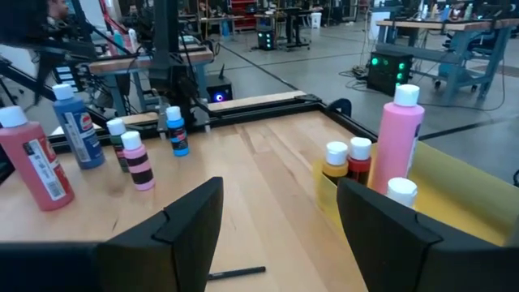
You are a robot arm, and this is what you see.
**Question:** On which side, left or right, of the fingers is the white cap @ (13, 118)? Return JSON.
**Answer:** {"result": "left"}

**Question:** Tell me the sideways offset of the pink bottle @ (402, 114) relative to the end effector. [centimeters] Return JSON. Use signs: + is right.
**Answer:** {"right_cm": 17.3}

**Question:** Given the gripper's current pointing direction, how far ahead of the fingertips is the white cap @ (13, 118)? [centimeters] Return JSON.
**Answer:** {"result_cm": 25.2}

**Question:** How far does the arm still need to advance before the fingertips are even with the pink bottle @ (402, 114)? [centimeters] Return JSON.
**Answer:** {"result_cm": 23.2}

